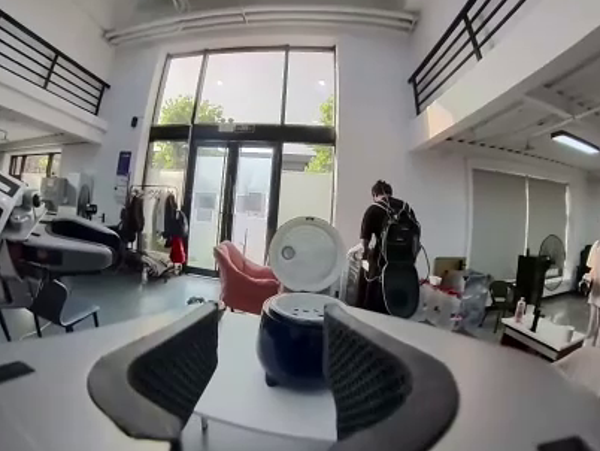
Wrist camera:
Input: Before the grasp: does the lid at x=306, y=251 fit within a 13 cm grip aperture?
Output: no
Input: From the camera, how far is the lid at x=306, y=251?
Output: about 76.8 cm
